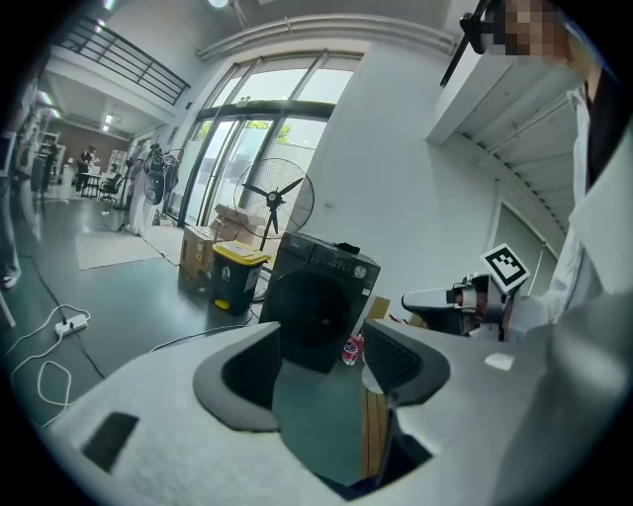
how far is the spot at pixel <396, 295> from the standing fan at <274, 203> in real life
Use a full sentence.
The standing fan at <274, 203> and the spot at pixel <396, 295> are 1.63 m apart.
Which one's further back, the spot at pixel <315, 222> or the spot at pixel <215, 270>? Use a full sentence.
Between the spot at pixel <315, 222> and the spot at pixel <215, 270>, the one lying at greater depth is the spot at pixel <315, 222>.
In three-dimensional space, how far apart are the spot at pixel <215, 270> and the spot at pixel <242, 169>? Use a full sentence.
The estimated distance from the spot at pixel <242, 169> to the spot at pixel <215, 270> is 1.90 m.
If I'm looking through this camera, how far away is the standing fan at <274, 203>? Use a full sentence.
Along the camera's viewing axis, the standing fan at <274, 203> is 1.41 m out.
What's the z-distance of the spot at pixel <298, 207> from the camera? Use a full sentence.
The z-distance from the camera to the spot at pixel <298, 207> is 1.49 m.
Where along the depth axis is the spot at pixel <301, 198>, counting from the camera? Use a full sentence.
Along the camera's viewing axis, the spot at pixel <301, 198> is 1.48 m out.
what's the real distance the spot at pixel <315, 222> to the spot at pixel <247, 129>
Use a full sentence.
The segment joining the spot at pixel <315, 222> and the spot at pixel <247, 129> has a length of 2.31 m.
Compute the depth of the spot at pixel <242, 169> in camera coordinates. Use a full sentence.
From where the picture was taken, the spot at pixel <242, 169> is about 2.15 m away.
